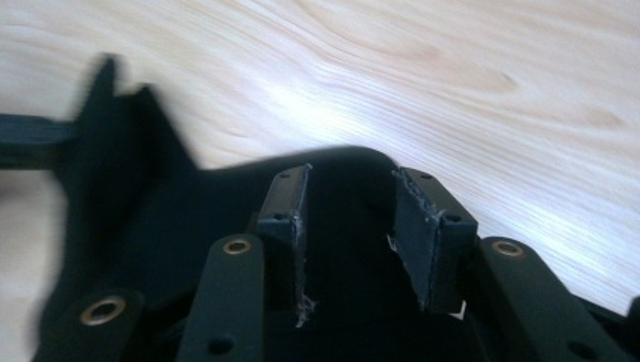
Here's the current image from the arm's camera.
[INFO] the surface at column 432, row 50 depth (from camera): 18.0 cm
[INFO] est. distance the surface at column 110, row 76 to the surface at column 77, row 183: 6.1 cm
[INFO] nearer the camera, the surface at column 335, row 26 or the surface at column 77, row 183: The surface at column 77, row 183
